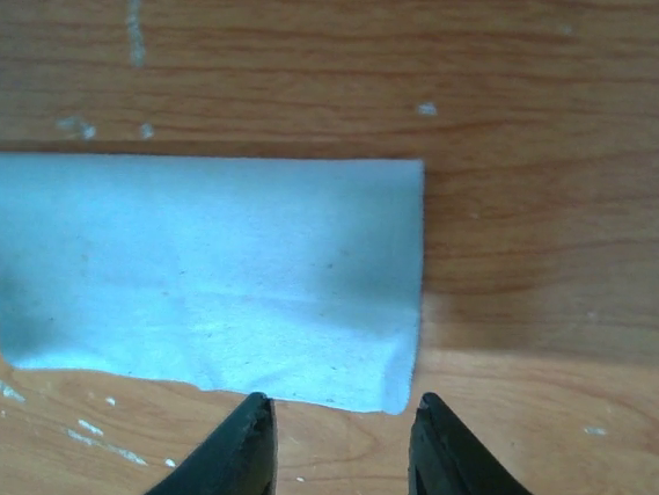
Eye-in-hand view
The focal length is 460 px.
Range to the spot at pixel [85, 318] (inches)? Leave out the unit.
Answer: 5.3
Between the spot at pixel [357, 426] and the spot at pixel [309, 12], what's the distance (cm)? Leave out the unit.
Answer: 10.3
